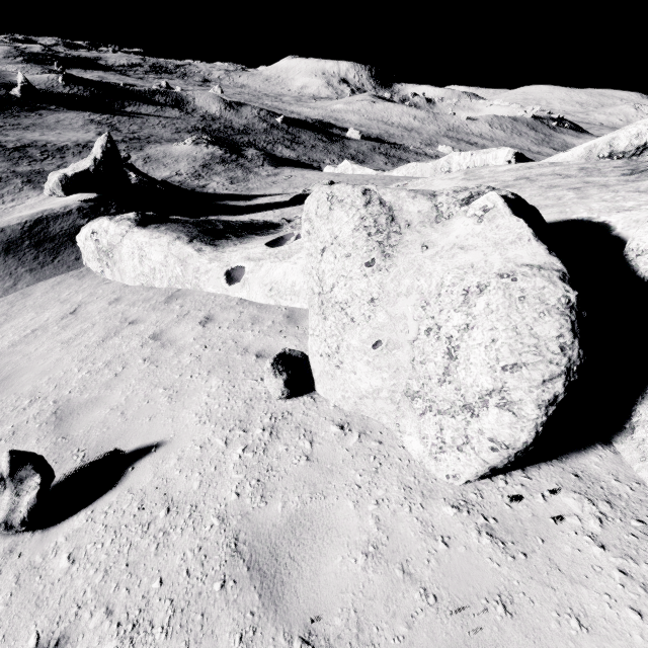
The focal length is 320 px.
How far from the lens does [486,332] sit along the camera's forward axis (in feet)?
7.87

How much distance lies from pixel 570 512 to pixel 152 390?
5.35m

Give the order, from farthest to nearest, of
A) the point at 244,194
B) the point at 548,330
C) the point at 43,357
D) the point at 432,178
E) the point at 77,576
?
the point at 244,194 > the point at 432,178 > the point at 43,357 > the point at 77,576 > the point at 548,330

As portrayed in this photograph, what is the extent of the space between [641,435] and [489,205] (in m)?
2.26

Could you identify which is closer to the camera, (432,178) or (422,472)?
(422,472)

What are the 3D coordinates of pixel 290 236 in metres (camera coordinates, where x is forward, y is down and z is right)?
(9.77, -2.64, -1.02)

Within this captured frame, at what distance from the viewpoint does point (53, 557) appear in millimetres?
3012

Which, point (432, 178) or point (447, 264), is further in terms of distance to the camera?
point (432, 178)

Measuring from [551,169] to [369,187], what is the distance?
5.51m

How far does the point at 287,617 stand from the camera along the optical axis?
7.31ft

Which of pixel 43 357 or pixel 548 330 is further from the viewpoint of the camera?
pixel 43 357

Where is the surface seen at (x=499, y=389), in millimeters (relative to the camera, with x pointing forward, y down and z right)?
(2363, 476, 1281)

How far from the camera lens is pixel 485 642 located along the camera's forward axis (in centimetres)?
193

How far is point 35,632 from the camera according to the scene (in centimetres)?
249

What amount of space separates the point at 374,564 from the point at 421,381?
148 centimetres

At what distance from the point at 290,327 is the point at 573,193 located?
490cm

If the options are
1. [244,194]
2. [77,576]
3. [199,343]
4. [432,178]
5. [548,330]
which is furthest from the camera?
[244,194]

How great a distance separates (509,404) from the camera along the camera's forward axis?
7.71 ft

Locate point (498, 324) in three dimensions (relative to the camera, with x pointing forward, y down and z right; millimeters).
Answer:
(2361, 4, 1273)

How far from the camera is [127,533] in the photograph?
306 centimetres

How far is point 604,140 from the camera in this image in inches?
735

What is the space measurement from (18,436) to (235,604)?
15.1 ft

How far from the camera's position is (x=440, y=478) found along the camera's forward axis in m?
2.86
